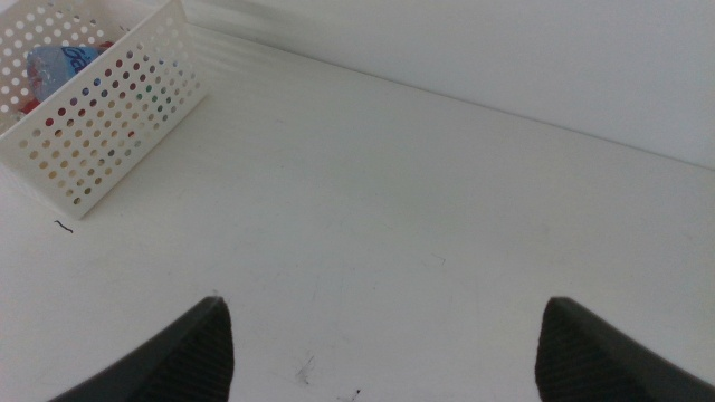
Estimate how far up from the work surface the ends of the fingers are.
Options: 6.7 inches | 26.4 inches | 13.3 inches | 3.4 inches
13.3 inches
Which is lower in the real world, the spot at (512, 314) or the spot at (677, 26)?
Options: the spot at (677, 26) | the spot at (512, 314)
the spot at (512, 314)
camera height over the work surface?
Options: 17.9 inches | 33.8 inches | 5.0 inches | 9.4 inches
17.9 inches
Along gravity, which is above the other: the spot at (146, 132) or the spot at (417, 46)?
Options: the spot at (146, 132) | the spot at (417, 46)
the spot at (417, 46)
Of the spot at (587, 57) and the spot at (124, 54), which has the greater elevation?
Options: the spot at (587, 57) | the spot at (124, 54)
the spot at (124, 54)
